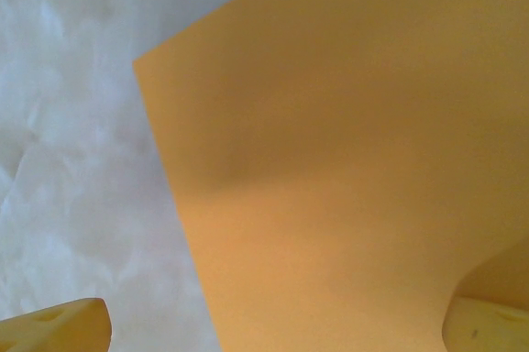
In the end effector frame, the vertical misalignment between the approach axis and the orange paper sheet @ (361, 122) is 2 inches up.
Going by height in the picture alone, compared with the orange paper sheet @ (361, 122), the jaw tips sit lower.
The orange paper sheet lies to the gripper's right.
